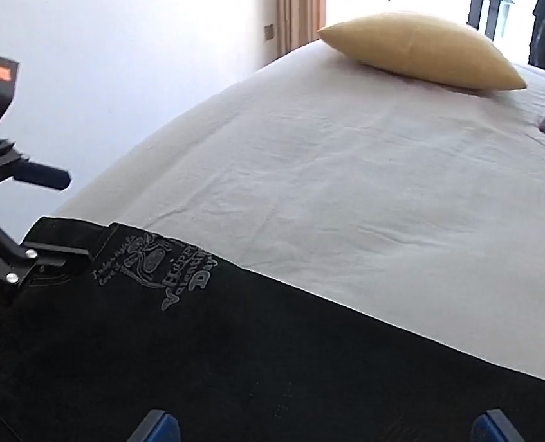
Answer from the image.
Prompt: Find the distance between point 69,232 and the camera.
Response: Somewhere near 36.0 cm.

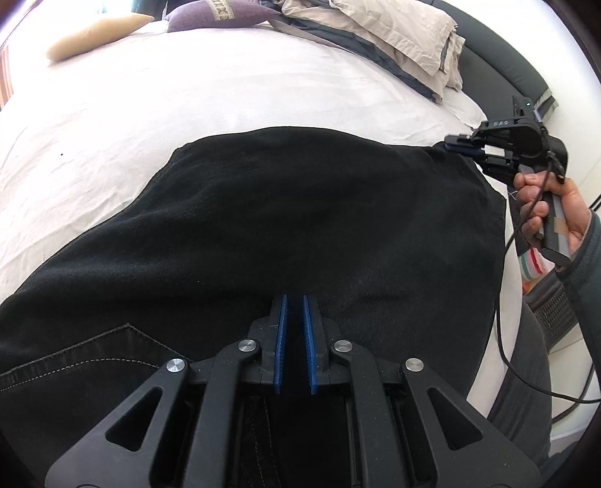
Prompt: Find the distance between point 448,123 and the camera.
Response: Somewhere near 54.4 cm.

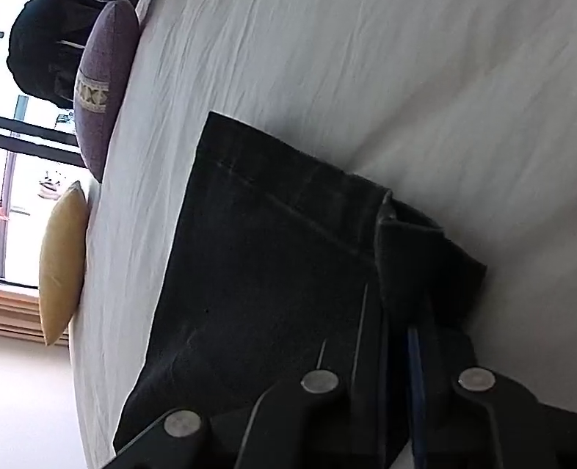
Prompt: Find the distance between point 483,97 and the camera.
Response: Somewhere near 12.8 cm.

